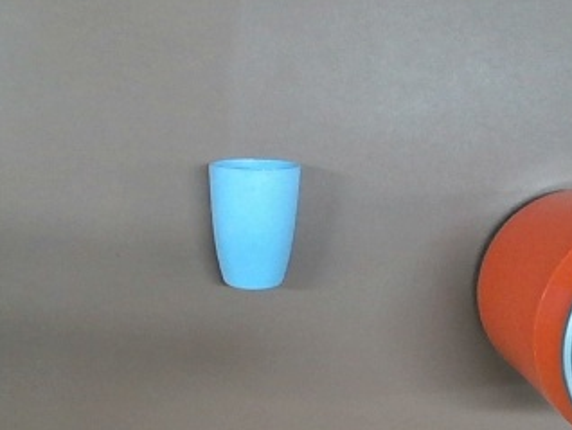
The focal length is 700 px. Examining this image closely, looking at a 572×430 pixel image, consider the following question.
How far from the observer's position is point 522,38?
61.3 centimetres

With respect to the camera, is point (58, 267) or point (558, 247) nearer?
point (558, 247)

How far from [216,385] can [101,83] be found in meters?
0.299

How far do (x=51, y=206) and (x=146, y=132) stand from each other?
0.371ft

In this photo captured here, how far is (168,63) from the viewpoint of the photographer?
0.631 m

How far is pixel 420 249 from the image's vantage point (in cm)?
64.0

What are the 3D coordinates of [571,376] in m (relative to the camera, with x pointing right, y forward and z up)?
(0.192, 0.456, -0.109)

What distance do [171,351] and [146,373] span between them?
0.110 ft

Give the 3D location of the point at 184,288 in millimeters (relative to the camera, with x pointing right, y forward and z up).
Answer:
(-95, 655, -70)

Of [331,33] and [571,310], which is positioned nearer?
[571,310]

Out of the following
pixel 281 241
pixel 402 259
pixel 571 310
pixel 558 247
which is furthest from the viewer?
pixel 402 259

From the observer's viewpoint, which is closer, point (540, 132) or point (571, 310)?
point (571, 310)

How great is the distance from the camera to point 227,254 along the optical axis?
23.88 inches

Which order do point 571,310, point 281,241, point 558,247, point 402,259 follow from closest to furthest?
point 571,310 → point 558,247 → point 281,241 → point 402,259

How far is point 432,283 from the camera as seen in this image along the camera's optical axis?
0.643 metres

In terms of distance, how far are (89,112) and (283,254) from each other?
0.714ft

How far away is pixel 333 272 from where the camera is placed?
647 millimetres

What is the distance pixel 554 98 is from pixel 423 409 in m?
0.312

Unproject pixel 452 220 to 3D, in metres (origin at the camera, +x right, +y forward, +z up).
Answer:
(0.152, 0.635, -0.006)

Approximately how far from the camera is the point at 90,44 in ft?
2.073

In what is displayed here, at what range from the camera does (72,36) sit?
0.632m

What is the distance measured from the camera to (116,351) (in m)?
0.664

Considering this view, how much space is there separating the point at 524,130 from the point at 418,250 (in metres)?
0.142
